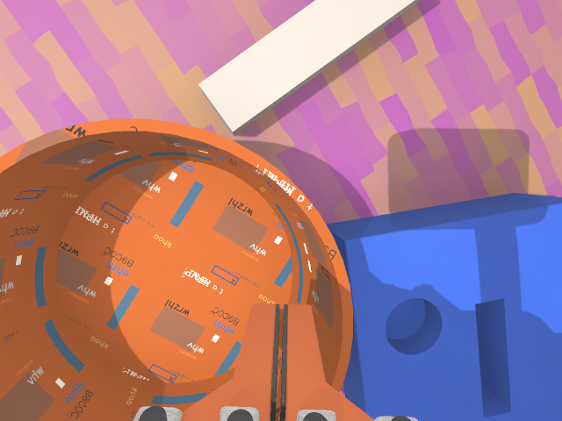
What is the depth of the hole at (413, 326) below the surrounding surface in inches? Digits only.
0.5
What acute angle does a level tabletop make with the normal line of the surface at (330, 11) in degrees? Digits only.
90
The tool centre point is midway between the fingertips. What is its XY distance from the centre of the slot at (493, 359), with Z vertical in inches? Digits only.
4.3
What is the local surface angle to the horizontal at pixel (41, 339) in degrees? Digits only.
78
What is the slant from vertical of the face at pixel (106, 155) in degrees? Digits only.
8
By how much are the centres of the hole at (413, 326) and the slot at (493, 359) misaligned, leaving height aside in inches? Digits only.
1.6
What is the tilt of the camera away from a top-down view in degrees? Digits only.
10
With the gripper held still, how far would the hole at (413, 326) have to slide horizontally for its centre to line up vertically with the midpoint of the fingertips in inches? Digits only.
2.7
